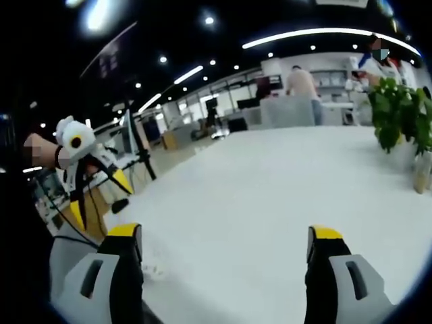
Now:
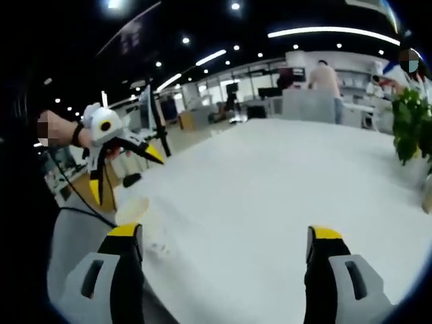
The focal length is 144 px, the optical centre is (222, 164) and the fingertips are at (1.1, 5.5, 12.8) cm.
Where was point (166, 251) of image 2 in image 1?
[159, 272]
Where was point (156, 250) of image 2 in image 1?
[148, 272]
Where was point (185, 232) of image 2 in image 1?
[176, 252]
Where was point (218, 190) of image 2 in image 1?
[204, 207]
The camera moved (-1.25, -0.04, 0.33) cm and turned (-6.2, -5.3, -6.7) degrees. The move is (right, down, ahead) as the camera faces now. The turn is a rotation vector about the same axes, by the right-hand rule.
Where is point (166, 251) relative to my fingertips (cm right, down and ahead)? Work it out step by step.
Same point in image 1: (159, 272)
Lens distortion: too large to triangulate
Depth by eye ≈ 22.8 cm
Right of the camera ≈ -11.0 cm
Down from the camera ≈ 17.2 cm
From the fingertips = (right, down, depth) - fingertips = (-11.0, 17.2, 22.8) - (1.1, 5.5, 12.8) = (-12.1, 11.7, 10.0) cm
Would the fingertips close on that exact spot? no
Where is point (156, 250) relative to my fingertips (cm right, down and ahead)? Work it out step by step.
Same point in image 1: (148, 272)
Lens distortion: too large to triangulate
Depth by eye ≈ 20.0 cm
Right of the camera ≈ -11.7 cm
Down from the camera ≈ 15.3 cm
From the fingertips = (right, down, depth) - fingertips = (-11.7, 15.3, 20.0) - (1.1, 5.5, 12.8) = (-12.8, 9.8, 7.2) cm
Would the fingertips close on that exact spot? no
